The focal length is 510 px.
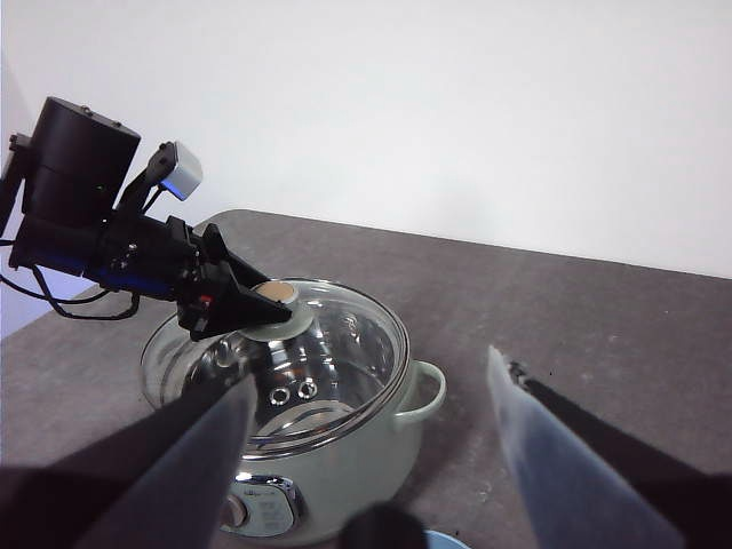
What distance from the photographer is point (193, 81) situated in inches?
39.48

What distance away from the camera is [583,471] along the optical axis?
0.088 m

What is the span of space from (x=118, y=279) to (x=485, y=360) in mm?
437

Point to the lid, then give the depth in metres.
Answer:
(333,344), 0.556 metres

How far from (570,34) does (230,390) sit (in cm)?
71.0

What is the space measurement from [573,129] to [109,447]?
75.7cm

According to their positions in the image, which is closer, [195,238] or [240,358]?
[195,238]

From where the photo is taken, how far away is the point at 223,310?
438 mm

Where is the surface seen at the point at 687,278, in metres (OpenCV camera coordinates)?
(0.447, 0.008, 0.740)

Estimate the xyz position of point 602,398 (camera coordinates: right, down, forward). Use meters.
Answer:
(0.252, 0.140, 0.575)

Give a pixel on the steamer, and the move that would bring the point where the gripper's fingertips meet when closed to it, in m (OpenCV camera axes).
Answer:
[356,452], offset (-0.015, 0.119, 0.282)

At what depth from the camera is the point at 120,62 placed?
1054 mm

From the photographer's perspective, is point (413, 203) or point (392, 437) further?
point (413, 203)

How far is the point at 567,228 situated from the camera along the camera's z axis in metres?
0.811

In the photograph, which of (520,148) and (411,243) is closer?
(520,148)

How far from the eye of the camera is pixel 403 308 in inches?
29.85

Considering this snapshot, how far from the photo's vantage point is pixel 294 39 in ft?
2.825

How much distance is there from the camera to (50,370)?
0.726m

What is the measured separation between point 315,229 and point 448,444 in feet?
1.891
